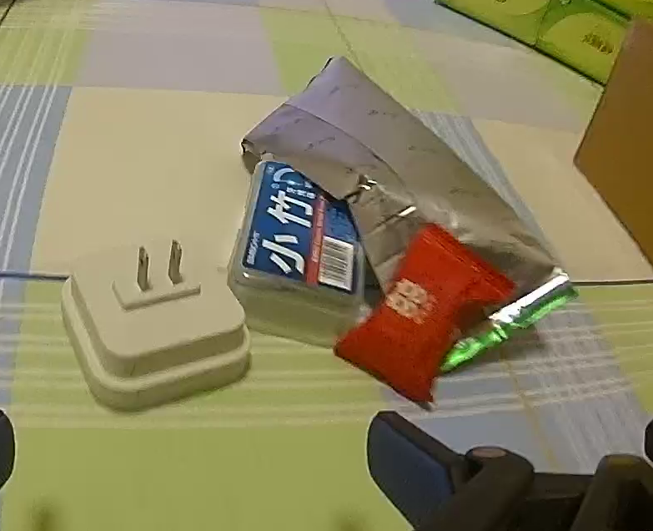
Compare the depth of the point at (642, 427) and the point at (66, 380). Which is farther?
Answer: The point at (642, 427).
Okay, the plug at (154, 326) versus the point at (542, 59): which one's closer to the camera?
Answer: The plug at (154, 326).
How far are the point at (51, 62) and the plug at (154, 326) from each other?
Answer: 264 mm.
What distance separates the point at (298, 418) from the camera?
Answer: 233 mm.
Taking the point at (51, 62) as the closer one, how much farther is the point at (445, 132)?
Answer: 57 mm.
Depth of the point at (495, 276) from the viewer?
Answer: 260 mm.
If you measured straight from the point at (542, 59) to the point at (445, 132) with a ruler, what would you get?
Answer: 274 mm.
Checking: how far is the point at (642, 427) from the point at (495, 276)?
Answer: 117 mm.
